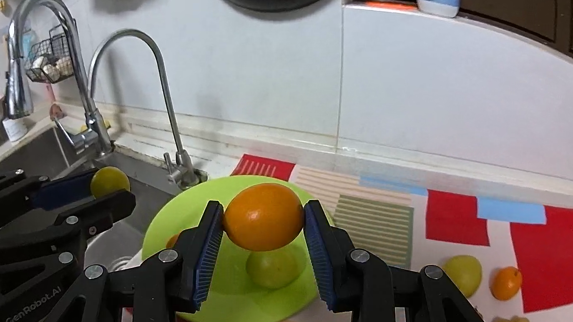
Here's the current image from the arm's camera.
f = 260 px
Q1. After turning this image 90 degrees to the right, is the big yellow-green fruit @ (109,179) in the top or bottom half?
A1. top

Q2. A curtain drawn across the picture starting from the left side would cover which first, the green apple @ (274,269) or the big yellow-green fruit @ (109,179)?
A2. the big yellow-green fruit

